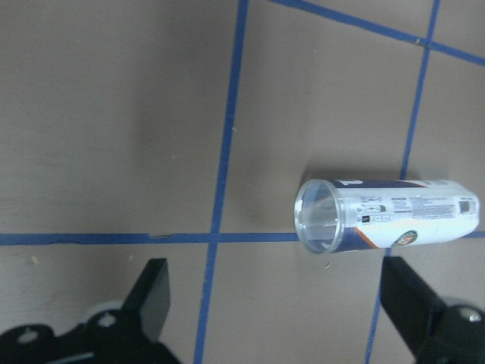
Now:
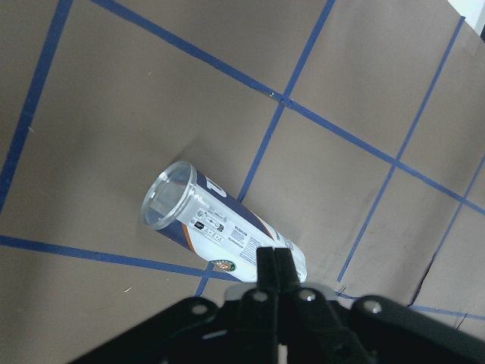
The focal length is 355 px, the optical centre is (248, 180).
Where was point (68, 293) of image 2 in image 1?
[286, 279]
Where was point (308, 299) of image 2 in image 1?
on the gripper
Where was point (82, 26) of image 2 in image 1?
[256, 23]
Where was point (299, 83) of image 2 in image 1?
[438, 23]
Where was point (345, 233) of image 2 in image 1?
out of view
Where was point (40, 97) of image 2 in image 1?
[236, 97]
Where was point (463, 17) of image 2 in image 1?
out of view
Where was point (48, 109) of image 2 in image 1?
[244, 107]
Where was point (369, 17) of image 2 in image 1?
out of view
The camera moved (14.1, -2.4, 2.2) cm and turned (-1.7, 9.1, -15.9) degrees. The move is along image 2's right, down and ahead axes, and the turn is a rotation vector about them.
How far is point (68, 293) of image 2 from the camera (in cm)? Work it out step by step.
Match in image 1: (286, 279)
Lens distortion: small
Without the rotation = (286, 279) rotated by (1.7, -9.1, 15.9) degrees = (203, 267)
Parallax in x = 203 - 68 = 135 px
Pixels from centre = 203 - 248 = -45 px
Depth = (focal length · move right - pixels from centre · move ahead) / parallax = (355 · 14.1 - (-45) · 2.2) / 135 = (5005.5 - (-99)) / 135 = 5104.5 / 135 = 37.8 cm
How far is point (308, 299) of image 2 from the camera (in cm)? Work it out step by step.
Match in image 1: it moves with the camera, so can't triangulate
Estimated depth ≈ 11.3 cm
